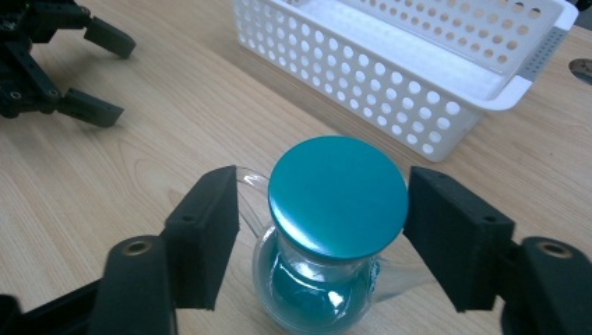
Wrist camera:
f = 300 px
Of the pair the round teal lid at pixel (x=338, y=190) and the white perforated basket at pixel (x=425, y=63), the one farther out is the white perforated basket.
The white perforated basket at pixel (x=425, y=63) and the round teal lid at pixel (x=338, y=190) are 11 inches apart.
